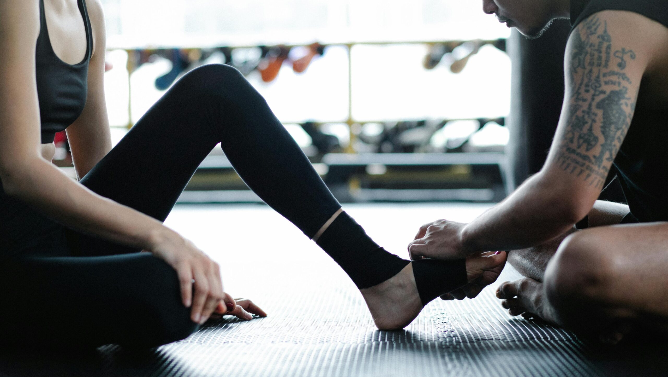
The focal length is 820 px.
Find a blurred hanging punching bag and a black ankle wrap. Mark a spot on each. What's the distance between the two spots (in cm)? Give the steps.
Blurred hanging punching bag: pixel (534, 98), depth ~ 241.7 cm
Black ankle wrap: pixel (438, 277), depth ~ 129.3 cm
Gap in the image plane ~ 58.6 cm
Depth gap = 241.7 - 129.3 = 112.4 cm
Total distance = sqrt(gap in the image plane**2 + depth gap**2) = sqrt(58.6**2 + 112.4**2) = 126.8 cm
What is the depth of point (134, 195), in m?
1.259
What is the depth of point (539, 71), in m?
2.368
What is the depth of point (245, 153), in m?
1.283
